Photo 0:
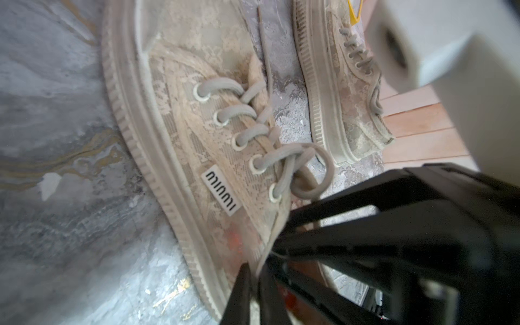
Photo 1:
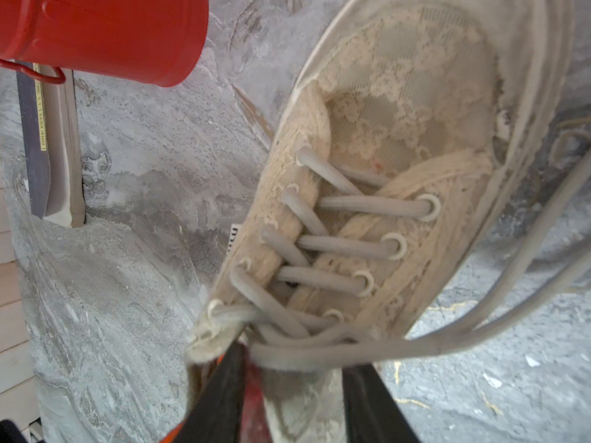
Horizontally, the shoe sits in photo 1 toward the right.
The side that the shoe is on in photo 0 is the left.
